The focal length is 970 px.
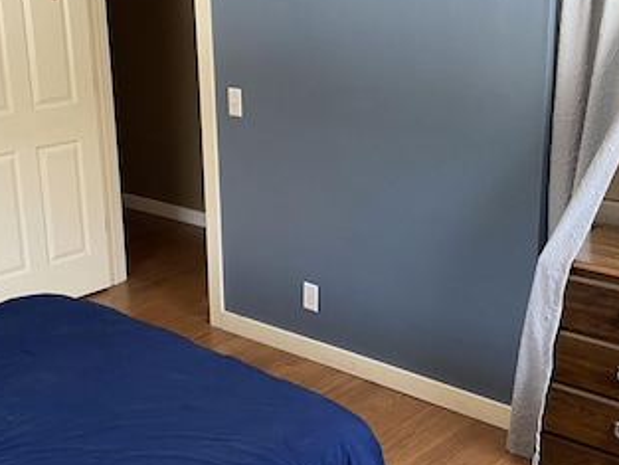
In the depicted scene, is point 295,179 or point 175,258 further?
point 175,258

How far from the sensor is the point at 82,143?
461 centimetres

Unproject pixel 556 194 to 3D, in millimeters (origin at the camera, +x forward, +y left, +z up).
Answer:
(3148, -799, 122)

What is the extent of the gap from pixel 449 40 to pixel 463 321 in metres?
1.01

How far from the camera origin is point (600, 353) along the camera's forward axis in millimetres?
2951

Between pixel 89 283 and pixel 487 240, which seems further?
pixel 89 283

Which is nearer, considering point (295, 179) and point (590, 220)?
point (590, 220)

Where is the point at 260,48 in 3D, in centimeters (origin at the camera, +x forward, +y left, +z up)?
(390, 20, 74)

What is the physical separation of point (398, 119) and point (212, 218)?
1.16 meters

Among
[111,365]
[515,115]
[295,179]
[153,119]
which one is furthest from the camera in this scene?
[153,119]

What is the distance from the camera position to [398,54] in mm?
3441

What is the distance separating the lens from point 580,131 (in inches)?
121

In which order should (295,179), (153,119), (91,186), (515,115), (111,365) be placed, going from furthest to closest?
(153,119), (91,186), (295,179), (515,115), (111,365)

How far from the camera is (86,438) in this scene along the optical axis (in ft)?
7.32

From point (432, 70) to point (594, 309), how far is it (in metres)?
1.00

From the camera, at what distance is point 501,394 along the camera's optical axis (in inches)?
138

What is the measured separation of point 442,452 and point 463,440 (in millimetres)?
114

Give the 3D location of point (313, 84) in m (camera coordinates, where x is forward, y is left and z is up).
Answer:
(3.75, -0.01, 0.58)

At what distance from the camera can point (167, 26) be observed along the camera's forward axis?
19.3ft

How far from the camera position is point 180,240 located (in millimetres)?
5720

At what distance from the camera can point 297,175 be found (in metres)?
3.93

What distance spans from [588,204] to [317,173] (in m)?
1.23

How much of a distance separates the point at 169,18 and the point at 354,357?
283 cm
